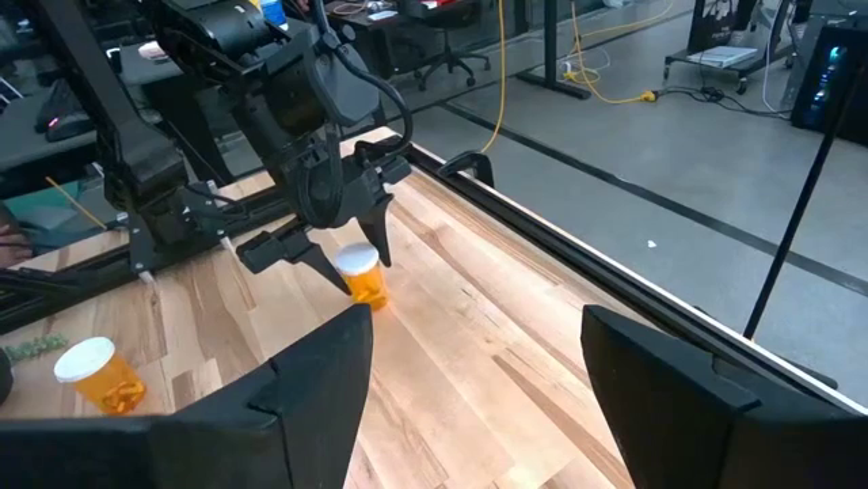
The white cap @ column 86, row 357 is positioned to the gripper's left.
The white cap @ column 86, row 357 lies ahead of the gripper tips, along the gripper axis, by 23.4 centimeters.
